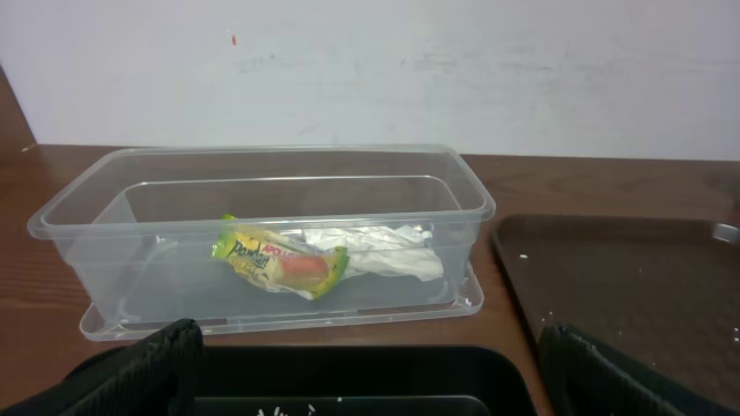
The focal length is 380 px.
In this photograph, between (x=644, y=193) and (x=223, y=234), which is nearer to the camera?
(x=223, y=234)

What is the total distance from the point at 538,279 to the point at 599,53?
40.8cm

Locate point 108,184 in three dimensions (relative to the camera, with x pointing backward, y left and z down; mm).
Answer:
(-313, 223, -21)

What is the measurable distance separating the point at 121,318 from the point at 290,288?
136mm

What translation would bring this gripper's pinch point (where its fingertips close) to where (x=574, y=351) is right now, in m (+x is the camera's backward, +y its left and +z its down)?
(0.022, -0.041, -0.005)

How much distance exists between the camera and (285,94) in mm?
586

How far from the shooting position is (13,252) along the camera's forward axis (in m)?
0.368

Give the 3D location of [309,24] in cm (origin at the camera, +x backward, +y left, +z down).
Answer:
(-53.3, 9.1, -26.3)

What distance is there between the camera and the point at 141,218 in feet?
1.158

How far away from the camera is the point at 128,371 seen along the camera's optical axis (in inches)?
2.47

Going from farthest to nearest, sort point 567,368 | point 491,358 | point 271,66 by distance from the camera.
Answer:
point 271,66, point 491,358, point 567,368

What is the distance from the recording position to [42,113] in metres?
0.596

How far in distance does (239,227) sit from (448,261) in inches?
6.29

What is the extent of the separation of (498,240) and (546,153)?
32.9cm

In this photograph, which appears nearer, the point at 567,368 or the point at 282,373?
the point at 567,368

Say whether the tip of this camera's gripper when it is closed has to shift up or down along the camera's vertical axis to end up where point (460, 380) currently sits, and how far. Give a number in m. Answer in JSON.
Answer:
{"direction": "down", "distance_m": 0.080}

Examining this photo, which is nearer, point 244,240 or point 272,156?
point 244,240

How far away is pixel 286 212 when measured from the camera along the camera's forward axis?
15.07 inches

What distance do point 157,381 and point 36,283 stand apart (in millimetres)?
378

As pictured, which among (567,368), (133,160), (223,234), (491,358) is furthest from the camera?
(133,160)

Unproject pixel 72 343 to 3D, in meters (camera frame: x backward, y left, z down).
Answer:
(-0.279, 0.226, 0.102)

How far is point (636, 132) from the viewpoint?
62.2 centimetres

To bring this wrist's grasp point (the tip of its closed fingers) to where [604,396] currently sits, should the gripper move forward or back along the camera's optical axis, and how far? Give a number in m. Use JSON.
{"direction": "back", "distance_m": 0.032}

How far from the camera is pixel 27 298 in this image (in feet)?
1.039

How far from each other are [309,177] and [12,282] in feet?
0.919

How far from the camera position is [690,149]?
2.095 ft

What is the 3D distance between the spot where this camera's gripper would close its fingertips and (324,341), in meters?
0.205
